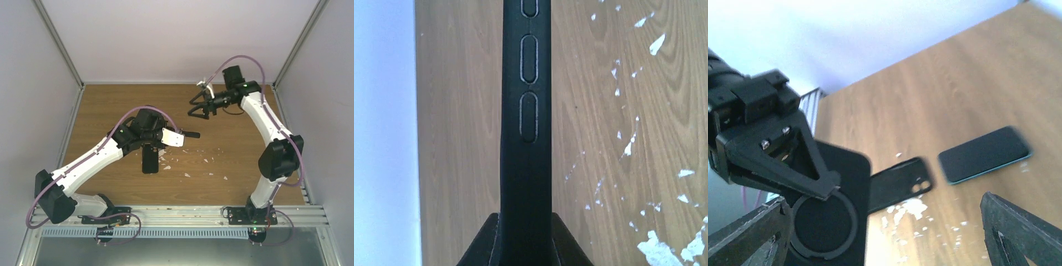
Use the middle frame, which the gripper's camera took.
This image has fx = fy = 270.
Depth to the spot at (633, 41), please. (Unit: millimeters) The camera is 305 mm from the spot at (633, 41).
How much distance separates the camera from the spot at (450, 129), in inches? That's 20.0 in.
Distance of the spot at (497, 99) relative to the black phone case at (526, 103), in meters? Close to 0.372 m.
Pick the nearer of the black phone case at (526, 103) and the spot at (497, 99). The black phone case at (526, 103) is in front.
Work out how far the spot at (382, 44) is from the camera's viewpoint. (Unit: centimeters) Estimated at 59.6 cm.
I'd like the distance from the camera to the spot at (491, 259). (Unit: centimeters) Roughly 6.2 cm.
